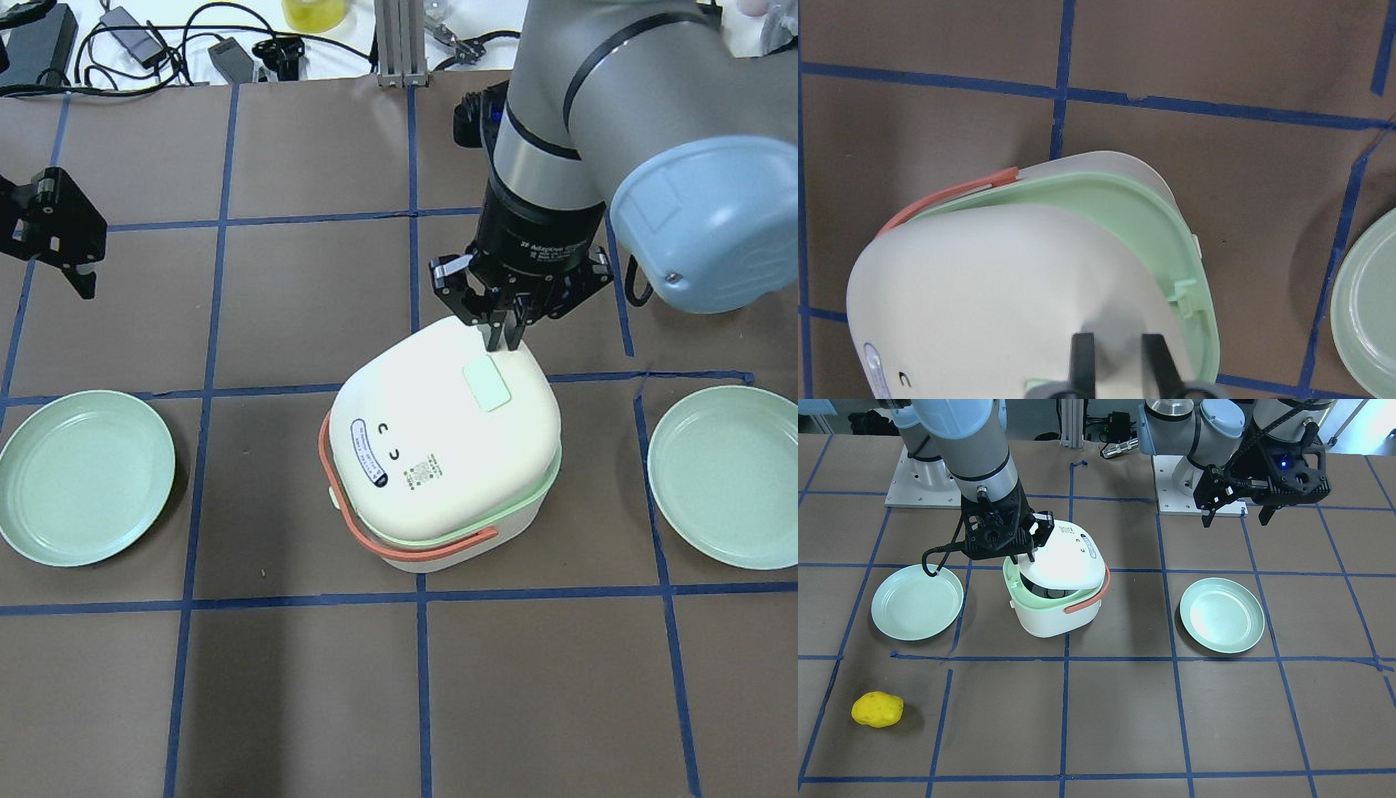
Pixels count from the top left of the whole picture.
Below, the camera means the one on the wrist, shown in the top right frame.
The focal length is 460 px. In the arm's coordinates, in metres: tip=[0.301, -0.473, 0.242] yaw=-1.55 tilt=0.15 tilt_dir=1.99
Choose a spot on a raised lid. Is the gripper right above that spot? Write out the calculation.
Raised lid: at (993, 296)
Going straight down, the gripper lands at: (1120, 350)
Error right in the image ≈ -0.055 m
Error up in the image ≈ 0.012 m
Image right, in the arm's axes = (cos(yaw), sin(yaw)) = (cos(-1.55), sin(-1.55)) = (0.021, -1.000)
Image up, in the arm's axes = (-sin(yaw), cos(yaw)) = (1.000, 0.021)
Move = error right × image right + error up × image up = -0.055 × (0.021, -1.000) + 0.012 × (1.000, 0.021) = (0.011, 0.055) m
Target = tip + move = (0.301, -0.473) + (0.011, 0.055) = (0.312, -0.418) m
Distance to move = √(0.011² + 0.055²) = 0.056 m
Lined up (within 0.02 m)? 0.056 ≥ 0.02, so no
